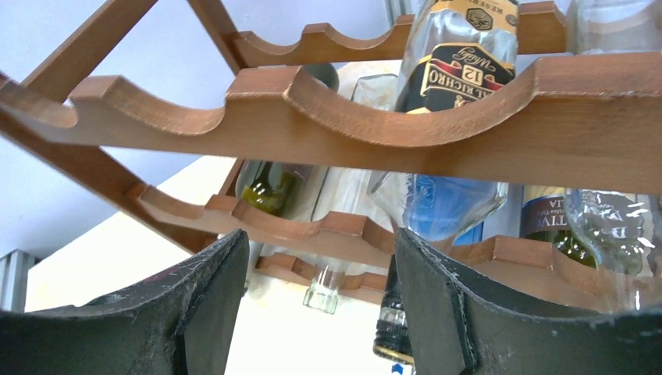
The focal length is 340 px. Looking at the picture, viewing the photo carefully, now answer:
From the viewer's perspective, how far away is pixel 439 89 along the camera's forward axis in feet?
0.604

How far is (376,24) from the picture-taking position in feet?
1.895

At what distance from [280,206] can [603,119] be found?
31.0 cm

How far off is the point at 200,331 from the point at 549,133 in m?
0.108

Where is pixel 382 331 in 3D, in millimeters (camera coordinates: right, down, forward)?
(25, 69, 164)

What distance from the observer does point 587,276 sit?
0.537 ft

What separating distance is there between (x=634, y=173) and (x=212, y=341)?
0.423 feet

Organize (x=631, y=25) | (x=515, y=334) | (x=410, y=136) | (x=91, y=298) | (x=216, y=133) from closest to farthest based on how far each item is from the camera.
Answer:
(x=515, y=334) < (x=410, y=136) < (x=216, y=133) < (x=631, y=25) < (x=91, y=298)

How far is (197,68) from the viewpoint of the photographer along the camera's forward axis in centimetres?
48.7

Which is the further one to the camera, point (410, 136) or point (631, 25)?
point (631, 25)

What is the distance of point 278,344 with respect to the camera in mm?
329

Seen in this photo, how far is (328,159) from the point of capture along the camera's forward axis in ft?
0.426

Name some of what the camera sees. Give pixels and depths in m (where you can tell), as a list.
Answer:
- dark green bottle (270, 187): 0.359 m
- clear bottle (460, 58)

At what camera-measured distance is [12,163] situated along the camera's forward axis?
44.8cm

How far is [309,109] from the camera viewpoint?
112 millimetres

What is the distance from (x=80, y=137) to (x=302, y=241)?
5.63 inches

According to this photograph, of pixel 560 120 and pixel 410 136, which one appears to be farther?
pixel 410 136

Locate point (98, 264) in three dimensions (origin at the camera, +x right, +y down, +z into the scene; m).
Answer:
(-0.320, 0.103, 0.459)
